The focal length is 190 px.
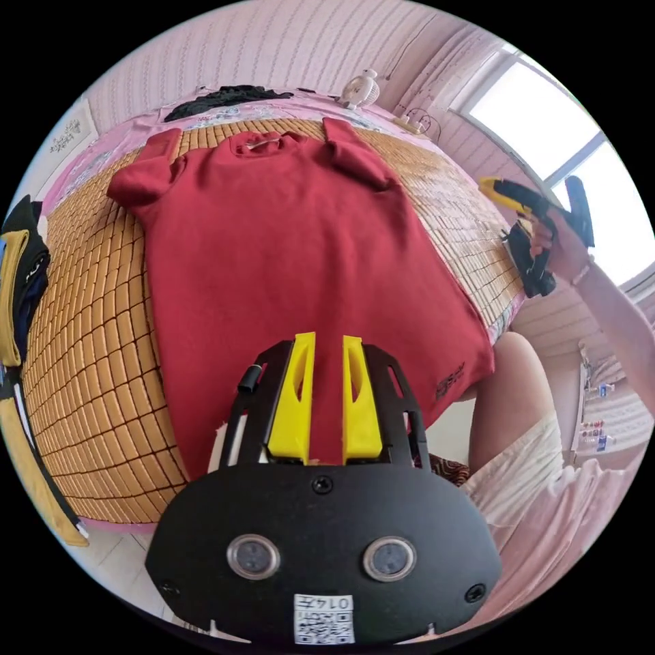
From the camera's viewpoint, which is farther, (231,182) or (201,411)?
(231,182)

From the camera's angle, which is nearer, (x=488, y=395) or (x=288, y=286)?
(x=288, y=286)

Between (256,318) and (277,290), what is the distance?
0.043 m

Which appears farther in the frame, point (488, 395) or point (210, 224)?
point (488, 395)

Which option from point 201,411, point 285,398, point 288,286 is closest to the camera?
point 285,398

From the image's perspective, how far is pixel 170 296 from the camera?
6.89 inches

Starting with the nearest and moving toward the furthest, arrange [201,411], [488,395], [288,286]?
[201,411] → [288,286] → [488,395]

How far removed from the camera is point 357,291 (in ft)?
0.820

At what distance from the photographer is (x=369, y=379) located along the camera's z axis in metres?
0.090

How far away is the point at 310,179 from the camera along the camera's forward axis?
0.295 m

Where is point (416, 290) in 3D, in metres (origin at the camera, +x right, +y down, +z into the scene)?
(0.138, -0.068, 0.281)

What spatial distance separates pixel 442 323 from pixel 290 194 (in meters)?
0.329

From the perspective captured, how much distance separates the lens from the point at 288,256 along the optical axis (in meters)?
0.238

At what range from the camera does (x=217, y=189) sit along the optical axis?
0.761ft

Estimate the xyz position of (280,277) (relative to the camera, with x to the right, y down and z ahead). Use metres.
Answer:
(-0.059, -0.070, 0.226)

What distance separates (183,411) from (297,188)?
0.368 metres

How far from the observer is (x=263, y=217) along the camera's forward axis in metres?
0.243

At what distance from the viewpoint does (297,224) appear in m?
0.257

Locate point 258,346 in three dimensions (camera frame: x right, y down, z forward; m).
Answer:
(-0.075, 0.013, 0.198)

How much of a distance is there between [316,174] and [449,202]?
0.490 metres

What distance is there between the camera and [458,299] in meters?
0.302

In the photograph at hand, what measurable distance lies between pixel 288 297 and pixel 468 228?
2.032 ft

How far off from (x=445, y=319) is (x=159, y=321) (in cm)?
39.9
